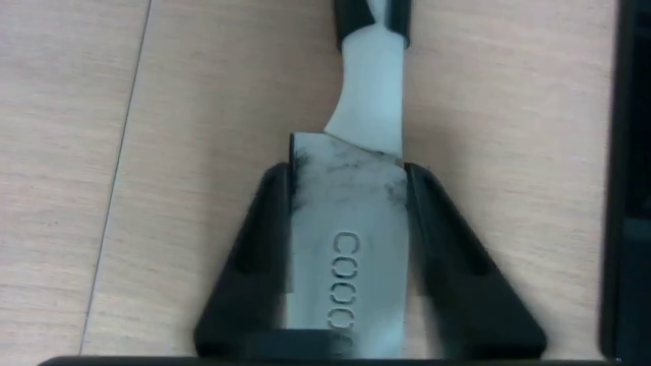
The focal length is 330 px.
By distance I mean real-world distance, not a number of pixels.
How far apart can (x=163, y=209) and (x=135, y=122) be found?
41 mm

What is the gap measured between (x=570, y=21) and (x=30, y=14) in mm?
249

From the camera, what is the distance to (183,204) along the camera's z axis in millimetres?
141

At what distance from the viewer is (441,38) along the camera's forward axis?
0.502ft

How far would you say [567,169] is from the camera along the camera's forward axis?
0.487 feet

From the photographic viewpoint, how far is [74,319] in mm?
135

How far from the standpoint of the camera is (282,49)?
0.494 ft

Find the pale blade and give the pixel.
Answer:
(352,234)

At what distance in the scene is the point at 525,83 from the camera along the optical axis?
152mm

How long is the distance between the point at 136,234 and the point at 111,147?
0.129 feet

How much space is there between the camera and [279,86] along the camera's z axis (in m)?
0.148

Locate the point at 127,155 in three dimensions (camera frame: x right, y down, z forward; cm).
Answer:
(-8.5, -1.2, 14.3)

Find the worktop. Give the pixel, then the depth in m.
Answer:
(81, 123), 0.144 m

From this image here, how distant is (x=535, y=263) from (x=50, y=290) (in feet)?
0.674

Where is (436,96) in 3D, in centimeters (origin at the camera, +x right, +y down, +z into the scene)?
(5.1, -3.9, 15.0)

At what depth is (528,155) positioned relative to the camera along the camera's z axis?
149 millimetres
